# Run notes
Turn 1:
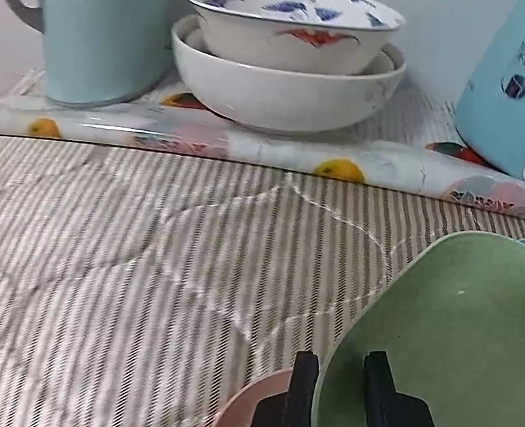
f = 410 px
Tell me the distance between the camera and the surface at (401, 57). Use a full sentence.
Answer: The surface at (401, 57) has a depth from the camera of 0.314 m.
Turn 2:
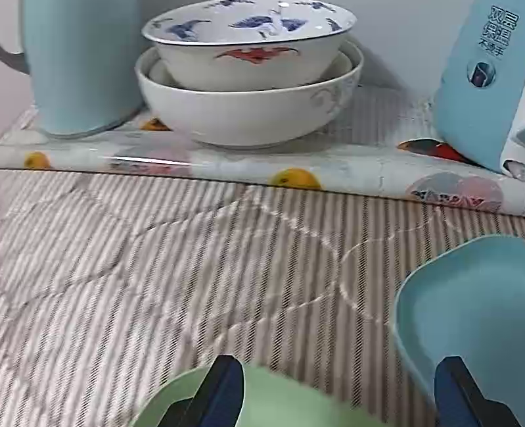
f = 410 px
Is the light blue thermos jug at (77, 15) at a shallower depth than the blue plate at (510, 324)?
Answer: nope
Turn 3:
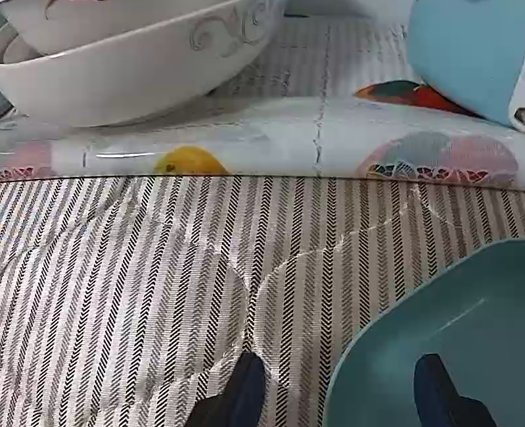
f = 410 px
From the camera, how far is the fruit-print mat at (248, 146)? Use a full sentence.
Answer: Measured from the camera, the fruit-print mat at (248, 146) is 0.192 m away.
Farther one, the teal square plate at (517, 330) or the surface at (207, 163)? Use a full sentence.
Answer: From the camera's viewpoint, the farther of the teal square plate at (517, 330) and the surface at (207, 163) is the surface at (207, 163).
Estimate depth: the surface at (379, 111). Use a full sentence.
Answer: The surface at (379, 111) has a depth from the camera of 0.204 m.
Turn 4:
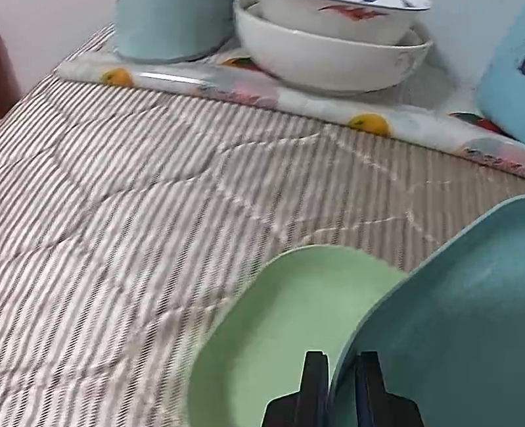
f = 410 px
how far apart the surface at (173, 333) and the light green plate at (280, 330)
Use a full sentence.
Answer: The Euclidean distance from the surface at (173, 333) to the light green plate at (280, 330) measures 0.064 m.
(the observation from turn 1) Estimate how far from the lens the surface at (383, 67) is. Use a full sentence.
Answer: Measured from the camera, the surface at (383, 67) is 0.316 m away.
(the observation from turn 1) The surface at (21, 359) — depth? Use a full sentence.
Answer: Along the camera's viewing axis, the surface at (21, 359) is 0.192 m out.
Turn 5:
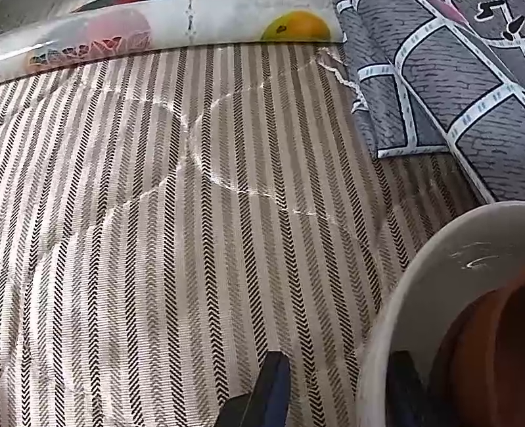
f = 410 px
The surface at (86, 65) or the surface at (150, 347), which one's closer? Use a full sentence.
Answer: In the depth comparison of the surface at (150, 347) and the surface at (86, 65), the closer one is the surface at (150, 347).
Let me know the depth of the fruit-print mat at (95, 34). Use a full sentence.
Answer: The distance from the camera to the fruit-print mat at (95, 34) is 0.202 m.
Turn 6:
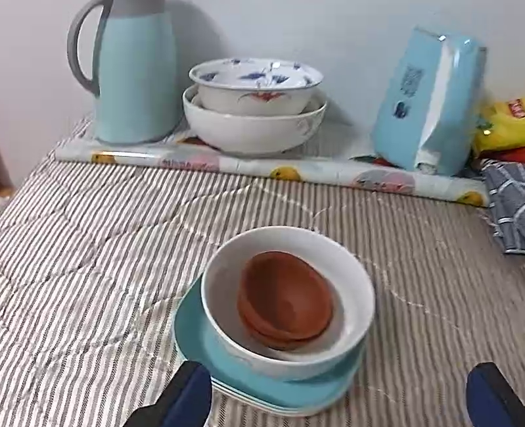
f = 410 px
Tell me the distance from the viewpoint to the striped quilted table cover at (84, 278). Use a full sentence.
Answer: The distance from the camera to the striped quilted table cover at (84, 278) comes out to 0.373 m.
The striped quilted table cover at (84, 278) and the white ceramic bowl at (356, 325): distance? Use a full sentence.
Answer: The striped quilted table cover at (84, 278) and the white ceramic bowl at (356, 325) are 0.266 m apart.
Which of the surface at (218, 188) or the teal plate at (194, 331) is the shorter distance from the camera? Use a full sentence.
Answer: Of the surface at (218, 188) and the teal plate at (194, 331), nearest the camera position is the teal plate at (194, 331).
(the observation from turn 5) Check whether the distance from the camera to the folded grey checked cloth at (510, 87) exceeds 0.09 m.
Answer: yep
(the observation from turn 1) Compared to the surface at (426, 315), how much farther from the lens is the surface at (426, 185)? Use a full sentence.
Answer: The front-to-back separation from the surface at (426, 315) back to the surface at (426, 185) is 0.150 m.
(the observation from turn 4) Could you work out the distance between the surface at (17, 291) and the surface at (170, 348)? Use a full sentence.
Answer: The distance from the surface at (17, 291) to the surface at (170, 348) is 0.121 m.
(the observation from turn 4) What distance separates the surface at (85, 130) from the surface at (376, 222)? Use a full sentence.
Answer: The 3D distance between the surface at (85, 130) and the surface at (376, 222) comes to 0.266 m.
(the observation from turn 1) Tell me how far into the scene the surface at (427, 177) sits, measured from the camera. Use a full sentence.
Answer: Looking through the camera, the surface at (427, 177) is about 0.287 m away.
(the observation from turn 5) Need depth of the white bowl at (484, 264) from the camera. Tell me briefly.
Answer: The white bowl at (484, 264) sits 0.120 m from the camera.
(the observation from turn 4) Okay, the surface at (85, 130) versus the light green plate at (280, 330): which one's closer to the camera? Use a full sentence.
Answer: Between the surface at (85, 130) and the light green plate at (280, 330), the one closer to the camera is the light green plate at (280, 330).
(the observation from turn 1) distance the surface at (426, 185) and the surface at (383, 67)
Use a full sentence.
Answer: The vector from the surface at (426, 185) to the surface at (383, 67) has a length of 0.110 m.
